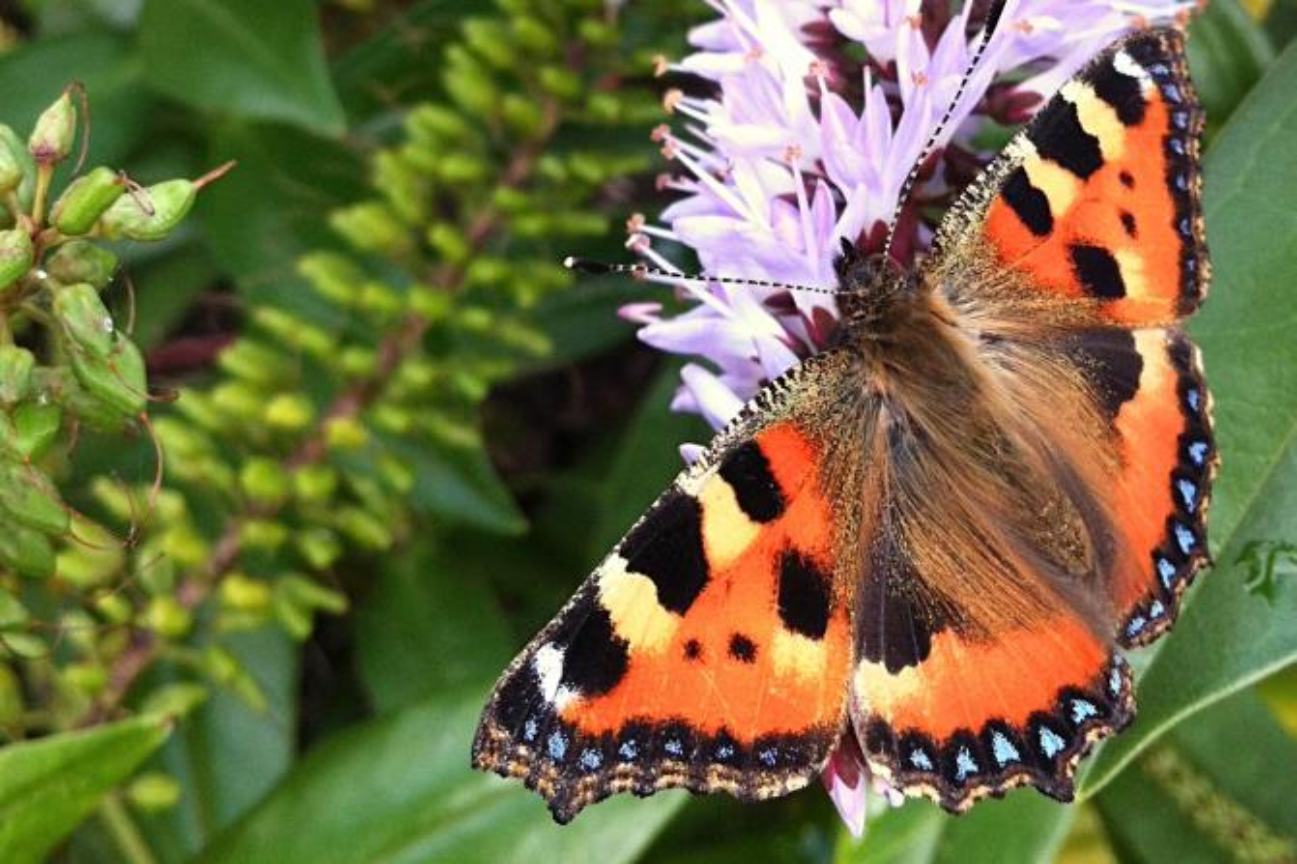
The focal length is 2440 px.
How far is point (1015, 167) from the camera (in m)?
0.14
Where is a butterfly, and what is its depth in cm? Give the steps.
Position in the image: (921, 499)
Edges: (567, 818), (1199, 111)
Apparent span = sqrt((1199 - 567)**2 + (818 - 111)**2) = 948 px
Real span ~ 5.3 cm
Depth = focal length * real span / apparent span = 2440 * 5.3 / 948 = 13.6 cm
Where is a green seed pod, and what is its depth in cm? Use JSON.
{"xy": [149, 211], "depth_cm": 12.9}
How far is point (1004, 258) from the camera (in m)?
0.14
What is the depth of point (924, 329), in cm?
14.7
